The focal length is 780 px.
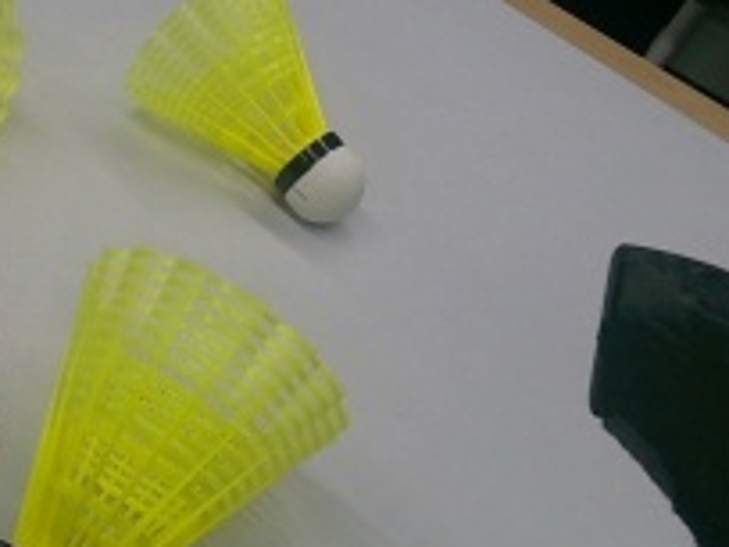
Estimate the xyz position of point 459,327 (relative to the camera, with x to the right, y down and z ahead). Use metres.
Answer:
(0.029, 0.017, 0.258)

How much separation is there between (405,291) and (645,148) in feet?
0.632

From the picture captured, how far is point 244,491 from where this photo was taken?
0.148 m

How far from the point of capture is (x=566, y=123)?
1.256 feet

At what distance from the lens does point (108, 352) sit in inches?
5.59

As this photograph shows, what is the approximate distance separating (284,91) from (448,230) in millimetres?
83

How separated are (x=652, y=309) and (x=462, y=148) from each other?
0.814 ft

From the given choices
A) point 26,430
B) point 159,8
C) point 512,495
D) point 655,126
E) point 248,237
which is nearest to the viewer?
point 26,430

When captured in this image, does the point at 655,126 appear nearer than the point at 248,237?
No

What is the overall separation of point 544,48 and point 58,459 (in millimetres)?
367

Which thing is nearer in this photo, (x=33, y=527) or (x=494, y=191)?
(x=33, y=527)

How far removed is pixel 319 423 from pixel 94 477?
45 mm

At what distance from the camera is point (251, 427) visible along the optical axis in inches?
5.64

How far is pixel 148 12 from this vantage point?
0.311 m

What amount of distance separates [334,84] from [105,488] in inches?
9.04

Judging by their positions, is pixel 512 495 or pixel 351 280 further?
pixel 351 280

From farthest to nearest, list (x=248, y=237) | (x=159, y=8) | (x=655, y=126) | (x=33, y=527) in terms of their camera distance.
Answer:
1. (x=655, y=126)
2. (x=159, y=8)
3. (x=248, y=237)
4. (x=33, y=527)

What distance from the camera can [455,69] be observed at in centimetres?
38.0

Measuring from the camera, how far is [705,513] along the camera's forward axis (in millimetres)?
87

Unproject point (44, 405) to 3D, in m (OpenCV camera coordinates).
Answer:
(-0.077, 0.032, 0.178)

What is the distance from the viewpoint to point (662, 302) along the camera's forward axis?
0.089 meters

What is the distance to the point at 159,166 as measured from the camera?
0.822ft

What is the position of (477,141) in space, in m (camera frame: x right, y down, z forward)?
(0.046, -0.056, 0.341)
